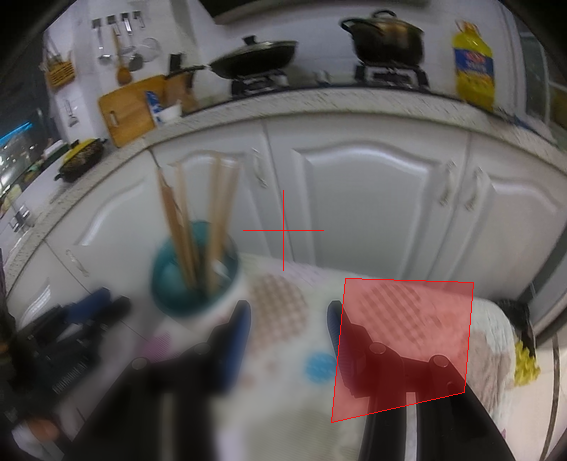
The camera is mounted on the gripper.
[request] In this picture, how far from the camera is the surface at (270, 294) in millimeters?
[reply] 341 mm
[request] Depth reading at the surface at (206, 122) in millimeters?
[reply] 437 mm
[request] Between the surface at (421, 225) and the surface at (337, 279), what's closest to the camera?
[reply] the surface at (337, 279)
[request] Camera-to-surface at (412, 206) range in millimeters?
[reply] 434 mm
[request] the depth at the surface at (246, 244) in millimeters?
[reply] 783 mm
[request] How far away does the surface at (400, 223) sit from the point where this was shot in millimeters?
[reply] 481 mm
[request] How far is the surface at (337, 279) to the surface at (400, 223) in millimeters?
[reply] 270 mm
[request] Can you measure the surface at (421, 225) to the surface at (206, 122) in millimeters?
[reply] 579 mm
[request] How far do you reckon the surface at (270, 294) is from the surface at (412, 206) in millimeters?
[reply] 371 mm
